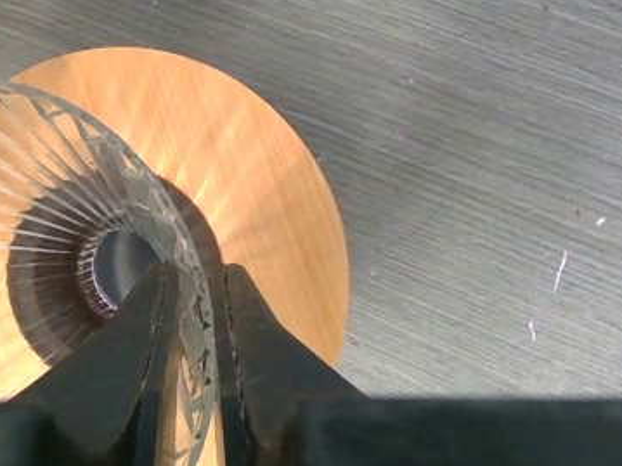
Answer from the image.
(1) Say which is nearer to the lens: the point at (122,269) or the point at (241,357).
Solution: the point at (241,357)
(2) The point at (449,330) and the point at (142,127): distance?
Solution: 17.9 cm
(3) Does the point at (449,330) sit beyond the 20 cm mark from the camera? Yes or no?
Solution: yes
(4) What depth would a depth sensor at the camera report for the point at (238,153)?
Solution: 18.0 cm
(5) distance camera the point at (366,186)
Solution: 31.5 cm
